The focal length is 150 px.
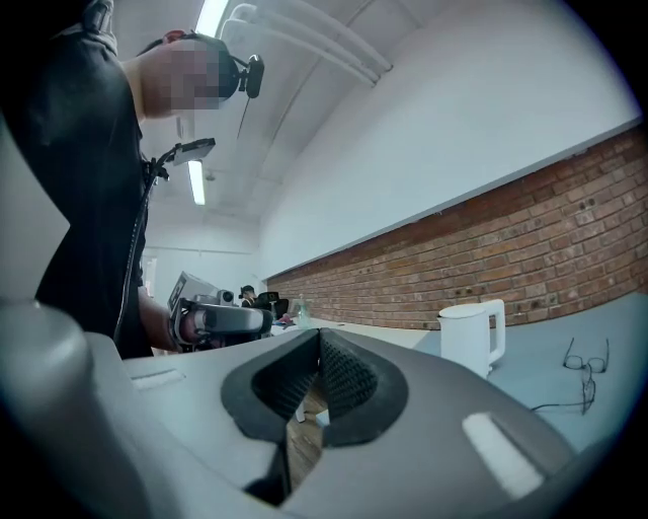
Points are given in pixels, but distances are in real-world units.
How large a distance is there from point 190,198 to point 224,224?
3.058ft

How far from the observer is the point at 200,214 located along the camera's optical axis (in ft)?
9.201

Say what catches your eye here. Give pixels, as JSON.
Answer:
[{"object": "kettle", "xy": [473, 336]}]

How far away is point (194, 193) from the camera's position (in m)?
2.016

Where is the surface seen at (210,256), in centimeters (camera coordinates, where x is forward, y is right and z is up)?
(278.3, -240.1, -7.0)

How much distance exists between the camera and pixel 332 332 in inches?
3.84

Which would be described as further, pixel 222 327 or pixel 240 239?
pixel 240 239

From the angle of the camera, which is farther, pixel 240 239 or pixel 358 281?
pixel 240 239

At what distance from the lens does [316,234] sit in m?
1.501

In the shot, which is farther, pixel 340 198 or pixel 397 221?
pixel 340 198

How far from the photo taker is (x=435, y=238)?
75.4cm

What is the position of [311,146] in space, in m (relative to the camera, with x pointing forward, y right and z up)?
(1.780, -0.167, 1.424)

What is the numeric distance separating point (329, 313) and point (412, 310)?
0.827 metres

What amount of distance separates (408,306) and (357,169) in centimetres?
104.8

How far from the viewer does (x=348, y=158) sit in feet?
3.885

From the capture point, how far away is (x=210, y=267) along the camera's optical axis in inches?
107.95

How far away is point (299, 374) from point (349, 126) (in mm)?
1717

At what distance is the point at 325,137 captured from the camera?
59.76 inches
